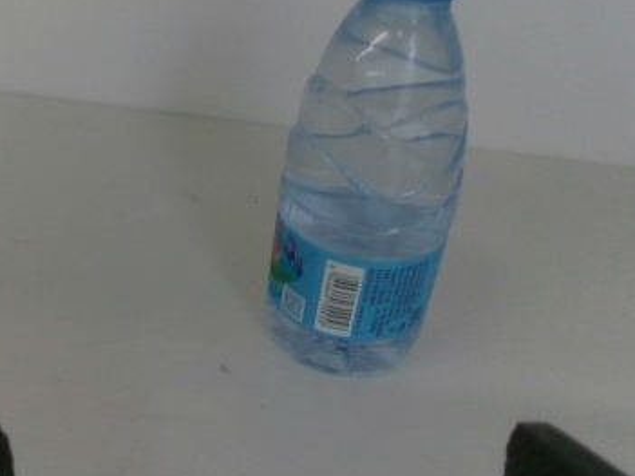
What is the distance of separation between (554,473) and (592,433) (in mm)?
254

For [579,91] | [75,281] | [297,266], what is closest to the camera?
[297,266]

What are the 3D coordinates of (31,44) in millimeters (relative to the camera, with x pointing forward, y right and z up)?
(489, -175, 120)

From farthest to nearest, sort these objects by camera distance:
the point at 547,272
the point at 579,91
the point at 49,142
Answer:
the point at 579,91, the point at 49,142, the point at 547,272

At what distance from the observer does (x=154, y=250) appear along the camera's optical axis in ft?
1.308

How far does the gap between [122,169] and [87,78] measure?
0.270ft

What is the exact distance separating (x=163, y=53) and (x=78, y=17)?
5.5cm

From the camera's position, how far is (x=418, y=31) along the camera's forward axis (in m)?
0.263

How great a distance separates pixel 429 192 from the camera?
297 mm

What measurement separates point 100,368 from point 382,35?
169 mm

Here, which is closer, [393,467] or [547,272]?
[393,467]

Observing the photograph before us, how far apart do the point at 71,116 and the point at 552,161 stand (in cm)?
30.6

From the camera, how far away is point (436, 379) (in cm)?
35.2

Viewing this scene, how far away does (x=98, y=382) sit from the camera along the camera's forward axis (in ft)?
1.036

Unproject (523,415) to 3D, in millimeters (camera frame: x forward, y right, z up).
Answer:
(342, 82, -71)

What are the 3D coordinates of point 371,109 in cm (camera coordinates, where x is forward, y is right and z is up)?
(27.5, 1.7, 4.2)

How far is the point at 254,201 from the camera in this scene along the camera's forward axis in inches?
17.85

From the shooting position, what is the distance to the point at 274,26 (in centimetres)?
48.5

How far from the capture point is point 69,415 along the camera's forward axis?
0.977ft

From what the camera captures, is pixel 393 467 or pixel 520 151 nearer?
pixel 393 467

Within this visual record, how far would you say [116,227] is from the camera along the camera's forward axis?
41.2cm

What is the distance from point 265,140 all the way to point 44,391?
0.255 m

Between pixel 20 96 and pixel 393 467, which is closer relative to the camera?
pixel 393 467
